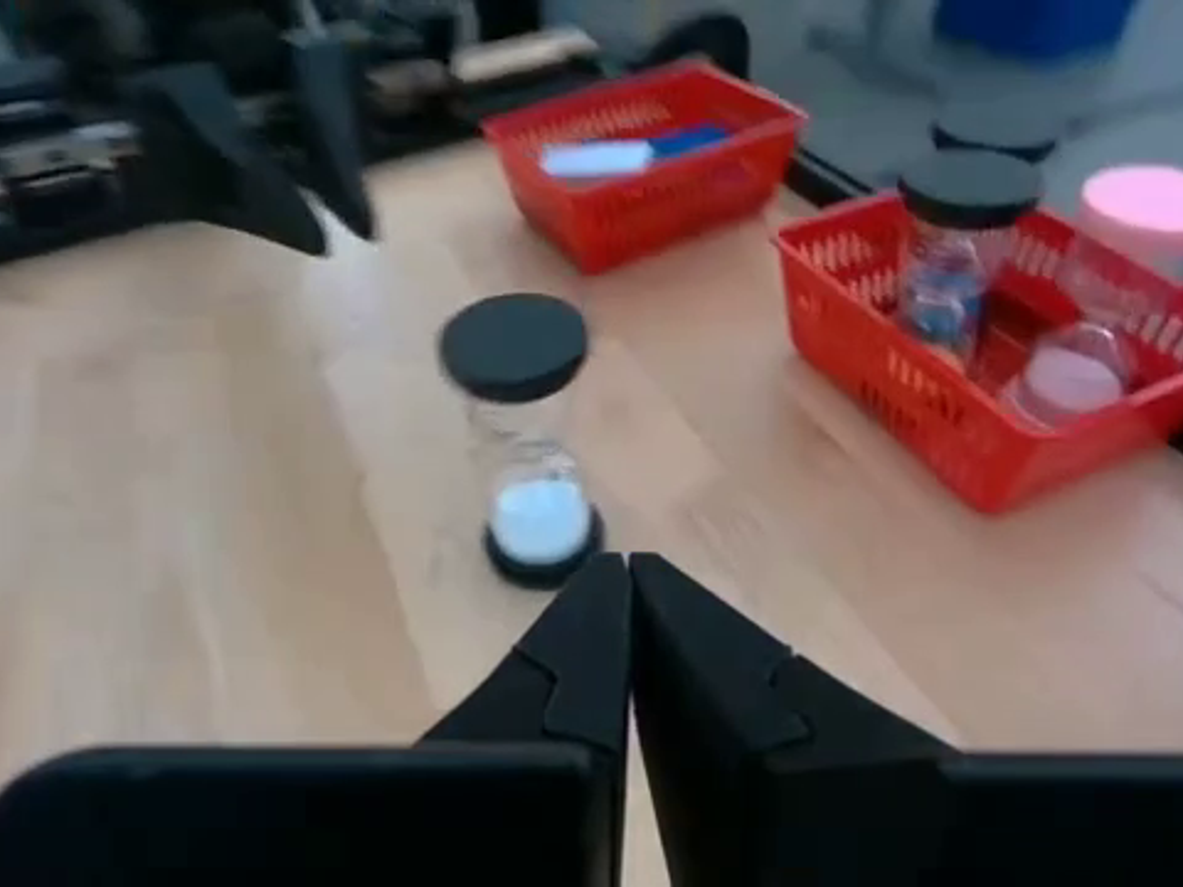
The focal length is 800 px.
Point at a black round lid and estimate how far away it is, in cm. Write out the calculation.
Location: (511, 343)
Endpoints: (439, 348), (585, 348)
Span in pixels = 585 − 439 = 146 px
Physical span ≈ 4.3 cm
Distance from the camera = focal length × physical span / span in pixels = 800 × 4.3 / 146 = 23.6 cm
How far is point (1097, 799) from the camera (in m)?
0.035
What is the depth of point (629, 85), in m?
0.488
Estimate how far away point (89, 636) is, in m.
0.296
